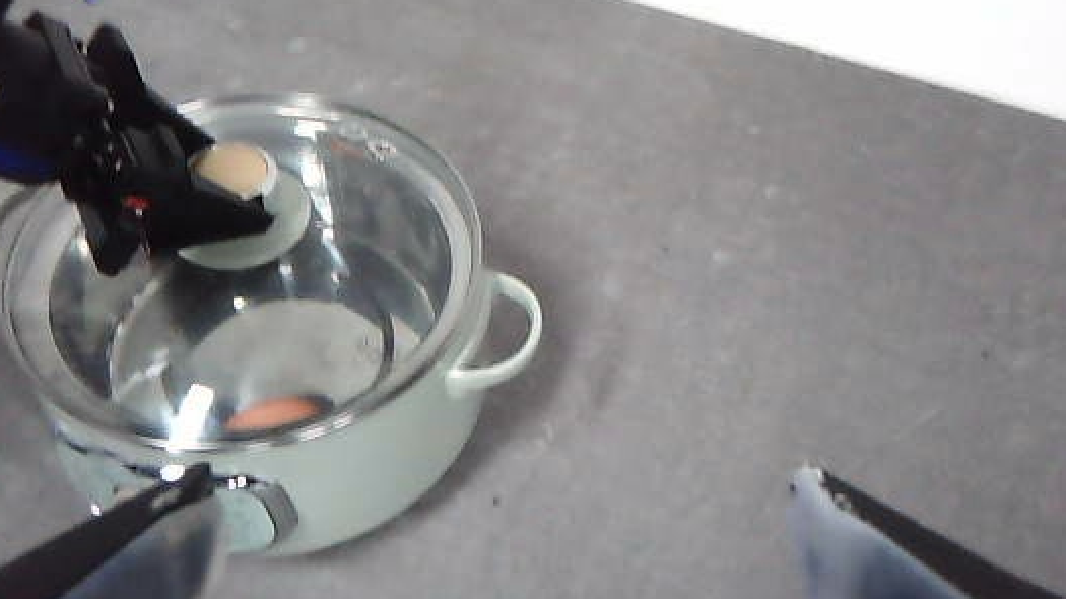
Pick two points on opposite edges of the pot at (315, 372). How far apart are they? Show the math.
True size ~ 23.6 cm
Edge pixels: (55, 437), (475, 210)
Apparent size = sqrt((475 - 55)**2 + (437 - 210)**2) = 477 px
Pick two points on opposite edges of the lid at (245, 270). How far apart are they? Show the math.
True size ~ 23.6 cm
Edge pixels: (4, 294), (477, 249)
Apparent size = sqrt((477 - 4)**2 + (294 - 249)**2) = 475 px
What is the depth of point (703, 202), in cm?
69.9
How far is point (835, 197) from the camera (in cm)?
70.6
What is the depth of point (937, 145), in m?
0.747
